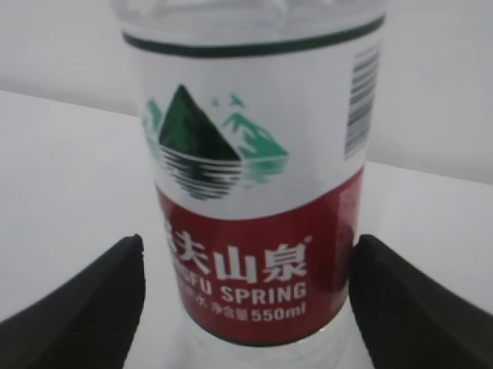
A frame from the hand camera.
Q1. Quick one: fingertip distance to the red label at (246, 277)? Reply in plain English.
A1. About 2.1cm.

